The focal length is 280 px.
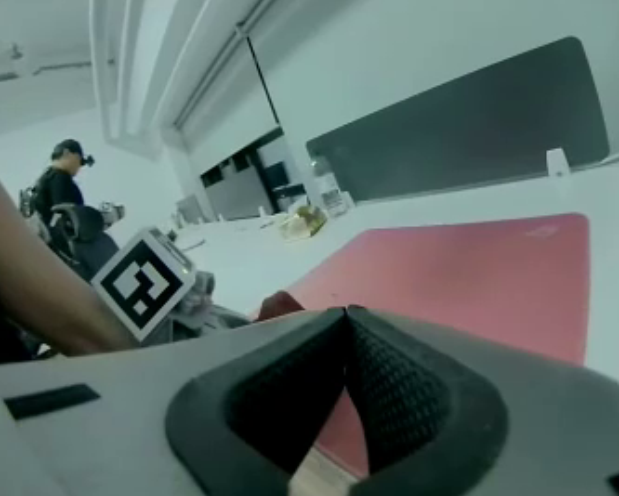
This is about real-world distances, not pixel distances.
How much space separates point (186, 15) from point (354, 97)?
46.17 inches

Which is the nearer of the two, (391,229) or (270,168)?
(391,229)

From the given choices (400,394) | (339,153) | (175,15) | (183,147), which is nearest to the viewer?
(400,394)

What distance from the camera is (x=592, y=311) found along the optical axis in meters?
0.187

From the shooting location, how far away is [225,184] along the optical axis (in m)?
1.550

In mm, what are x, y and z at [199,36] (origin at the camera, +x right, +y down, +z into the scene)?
(-677, -1152, 1267)

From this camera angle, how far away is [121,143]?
291.6 centimetres

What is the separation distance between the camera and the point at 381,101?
90.0 centimetres

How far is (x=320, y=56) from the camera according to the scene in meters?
0.984

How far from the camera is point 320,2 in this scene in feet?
2.759

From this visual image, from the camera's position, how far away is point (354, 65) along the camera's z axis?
2.946 feet

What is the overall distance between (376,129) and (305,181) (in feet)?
2.669

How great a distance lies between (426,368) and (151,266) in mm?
214

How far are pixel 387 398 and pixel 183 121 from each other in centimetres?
296.8

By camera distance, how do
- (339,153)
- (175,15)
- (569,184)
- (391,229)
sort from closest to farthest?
(569,184) < (391,229) < (339,153) < (175,15)

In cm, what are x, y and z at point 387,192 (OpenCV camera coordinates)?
(21.9, -15.1, 75.9)

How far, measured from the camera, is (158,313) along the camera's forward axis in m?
0.215

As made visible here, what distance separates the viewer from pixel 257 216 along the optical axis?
4.722ft

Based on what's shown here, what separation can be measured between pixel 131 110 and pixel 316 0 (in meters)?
2.580

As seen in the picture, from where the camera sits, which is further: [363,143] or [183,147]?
[183,147]

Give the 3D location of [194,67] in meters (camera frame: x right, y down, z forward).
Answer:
(-0.836, -1.172, 1.609)

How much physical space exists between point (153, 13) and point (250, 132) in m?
1.037

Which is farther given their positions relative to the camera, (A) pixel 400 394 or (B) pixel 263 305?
(B) pixel 263 305
